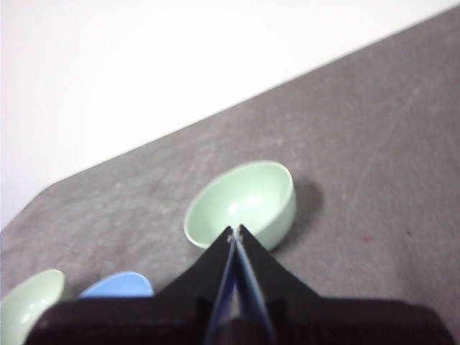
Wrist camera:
How far should the hand move laterally to line up with the blue bowl at x=123, y=284, in cm? A rough figure will do.
left 12

fingertips to the pale green bowl at x=253, y=195, forward component along the gripper's axis only, in cm? A rough figure will do. Just the number.
26

how far ahead of the gripper tips is the blue bowl at x=123, y=284 along its axis
Use cm. A rough figure will do. Just the number.
18

To grab the pale green bowl at x=253, y=195, do I steer left or right?
right

